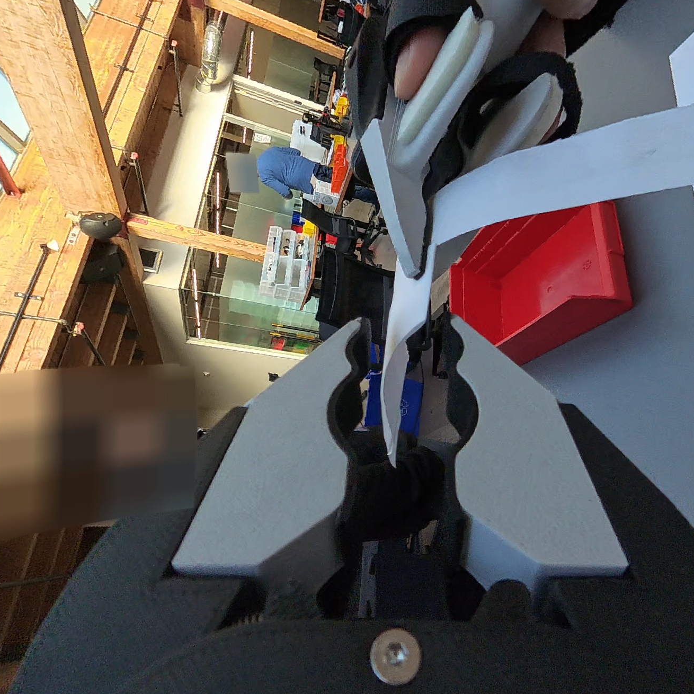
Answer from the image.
**Question:** Checking: how far is the surface at (278, 430) from my camera right now? Round it. Reply in plain English.
**Answer:** It's 9 centimeters away.

**Question:** What's nearer the camera in this picture, the surface at (615, 117) or the surface at (590, 526)? Reply in plain English.
**Answer:** It looks like the surface at (590, 526) is nearer.

**Question:** What distance is the surface at (243, 423) from the camera at? Round it. Reply in plain English.
**Answer:** Maybe 9 centimeters.

**Question:** Work out how far the surface at (368, 501) is from the surface at (243, 423). Round it. Reply in plain English.
**Answer:** 52 centimeters or so.

**Question:** Can you tell how far the surface at (368, 501) is from the camera? Round it. Reply in plain English.
**Answer:** Roughly 57 centimeters.

**Question:** Depth estimate for the surface at (424, 57), please. Round it. Reply in plain English.
**Answer:** Looks like 14 centimeters.

**Question:** Roughly how far is the surface at (278, 430) from the surface at (237, 460) in the actual scene? Round it. Reply in plain English.
**Answer:** About 1 centimeter, straight-line.

**Question:** What's the 3D distance the surface at (424, 57) to the surface at (615, 117)? Round it. Reply in plain English.
**Answer:** I'd say 75 centimeters.

